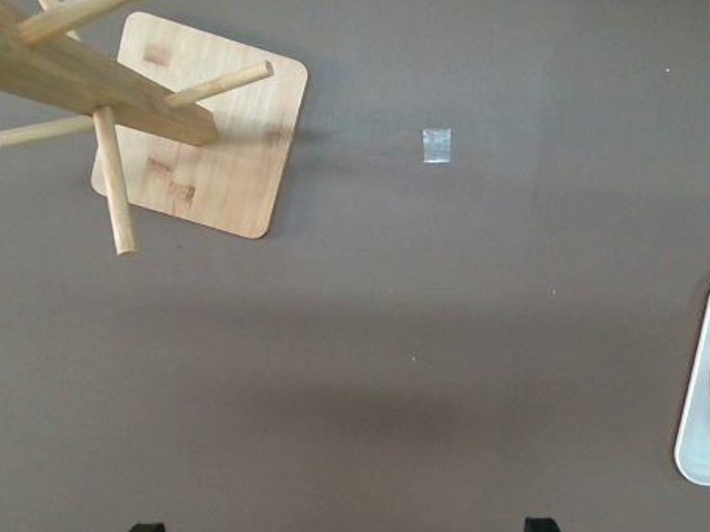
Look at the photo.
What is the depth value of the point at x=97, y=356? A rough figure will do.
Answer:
about 58 cm
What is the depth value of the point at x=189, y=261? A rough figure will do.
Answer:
about 56 cm
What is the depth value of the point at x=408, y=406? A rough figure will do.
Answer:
about 57 cm
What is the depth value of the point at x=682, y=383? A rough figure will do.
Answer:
about 56 cm
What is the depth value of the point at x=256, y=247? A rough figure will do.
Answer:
about 56 cm
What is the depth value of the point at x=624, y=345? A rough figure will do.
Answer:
about 56 cm
